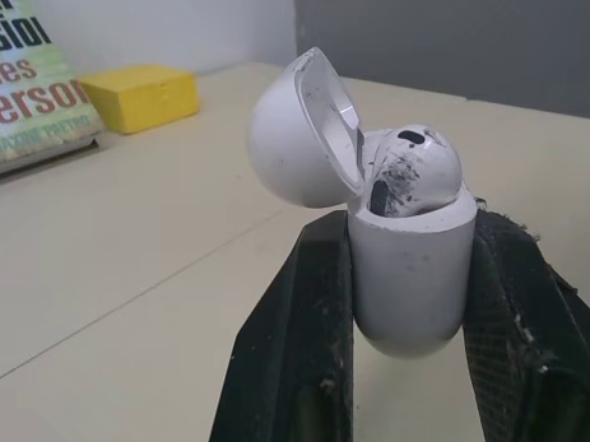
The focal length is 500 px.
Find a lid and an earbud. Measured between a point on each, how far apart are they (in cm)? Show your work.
Lid: at (305, 139), depth ≈ 7.1 cm
Earbud: at (418, 168), depth ≈ 7.3 cm
Gap across the image ≈ 1.7 cm
Depth gap = 7.3 - 7.1 = 0.2 cm
Straight-line distance = √(gap across the image² + depth gap²) = √(1.7² + 0.2²) = 1.7 cm
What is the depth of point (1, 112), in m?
0.475
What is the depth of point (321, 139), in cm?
7.3
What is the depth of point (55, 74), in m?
0.525
